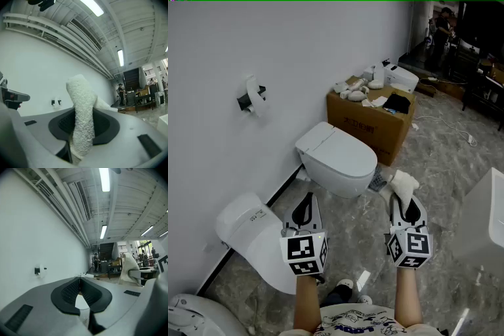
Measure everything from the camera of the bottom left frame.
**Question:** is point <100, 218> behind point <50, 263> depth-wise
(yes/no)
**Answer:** Yes.

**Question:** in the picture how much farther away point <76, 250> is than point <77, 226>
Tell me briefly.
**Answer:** Relative to the camera, point <76, 250> is deeper than point <77, 226> by 49 centimeters.

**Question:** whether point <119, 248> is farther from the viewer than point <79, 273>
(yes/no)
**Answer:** Yes.

